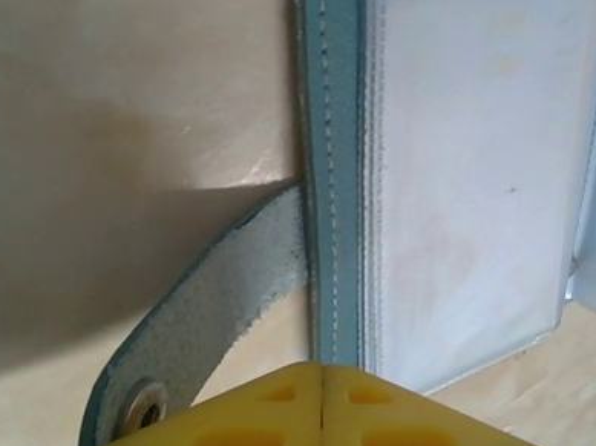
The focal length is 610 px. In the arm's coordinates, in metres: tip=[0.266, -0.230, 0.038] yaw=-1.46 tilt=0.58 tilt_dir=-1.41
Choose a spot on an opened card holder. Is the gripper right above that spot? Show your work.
Opened card holder: at (334, 155)
Where the gripper would land: (253, 316)
Error right in the image ≈ 0.014 m
Error up in the image ≈ 0.031 m
Image right, in the arm's axes = (cos(yaw), sin(yaw)) = (cos(-1.46), sin(-1.46)) = (0.111, -0.994)
Image up, in the arm's axes = (-sin(yaw), cos(yaw)) = (0.994, 0.111)
Move = error right × image right + error up × image up = 0.014 × (0.111, -0.994) + 0.031 × (0.994, 0.111) = (0.032, -0.010) m
Target = tip + move = (0.266, -0.230) + (0.032, -0.010) = (0.298, -0.240) m
Length of the move = √(0.032² + (-0.010)²) = 0.034 m
Lined up (within 0.02 m)? 0.034 ≥ 0.02, so no
